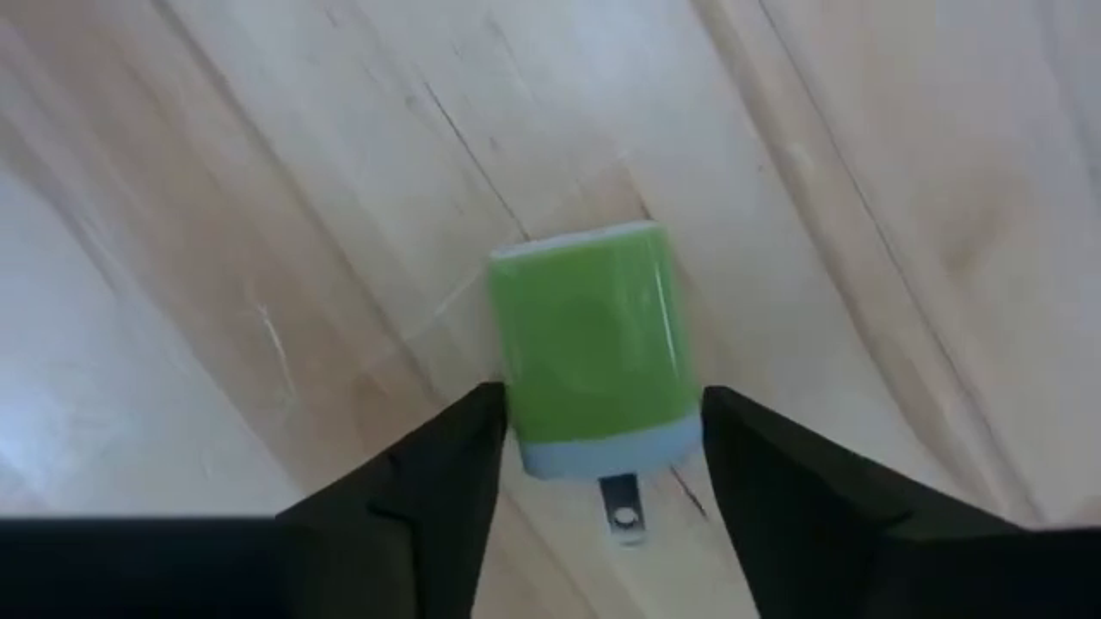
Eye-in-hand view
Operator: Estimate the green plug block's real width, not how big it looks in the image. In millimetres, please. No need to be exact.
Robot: 30 mm
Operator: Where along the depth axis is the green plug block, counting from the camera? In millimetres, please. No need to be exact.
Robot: 88 mm
